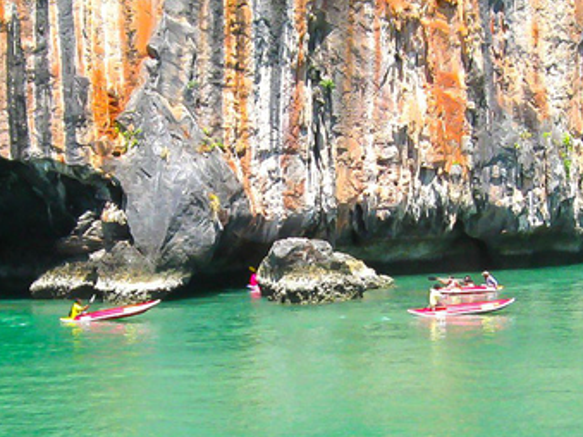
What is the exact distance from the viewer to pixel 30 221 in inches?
1505

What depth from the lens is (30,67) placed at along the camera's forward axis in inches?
1346

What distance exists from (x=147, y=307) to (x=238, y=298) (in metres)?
4.18

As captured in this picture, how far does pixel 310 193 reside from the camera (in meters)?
37.9

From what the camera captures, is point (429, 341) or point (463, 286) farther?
point (463, 286)

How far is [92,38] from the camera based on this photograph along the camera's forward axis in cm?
3430

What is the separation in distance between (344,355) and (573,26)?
24.1m

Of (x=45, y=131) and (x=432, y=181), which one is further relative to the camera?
(x=432, y=181)

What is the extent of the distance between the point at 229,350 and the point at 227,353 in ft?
1.50

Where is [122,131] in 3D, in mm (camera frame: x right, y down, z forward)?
(-5164, -2656, 34222)

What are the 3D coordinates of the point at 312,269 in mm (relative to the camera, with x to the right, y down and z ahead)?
(633, 1573, 34632)

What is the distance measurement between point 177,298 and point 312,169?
6.48m

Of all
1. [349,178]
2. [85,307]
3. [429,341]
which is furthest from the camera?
[349,178]

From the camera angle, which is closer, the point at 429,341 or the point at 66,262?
the point at 429,341

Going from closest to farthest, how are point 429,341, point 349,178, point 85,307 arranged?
1. point 429,341
2. point 85,307
3. point 349,178

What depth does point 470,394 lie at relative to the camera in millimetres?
21393

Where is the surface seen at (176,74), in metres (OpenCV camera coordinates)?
(-3.61, -4.49, 35.10)

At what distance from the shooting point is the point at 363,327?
29.3 metres

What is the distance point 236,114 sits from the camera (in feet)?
119

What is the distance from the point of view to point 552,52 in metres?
44.1

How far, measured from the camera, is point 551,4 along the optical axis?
145 ft

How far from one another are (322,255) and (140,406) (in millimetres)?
15138

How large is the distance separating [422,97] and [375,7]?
3736 millimetres
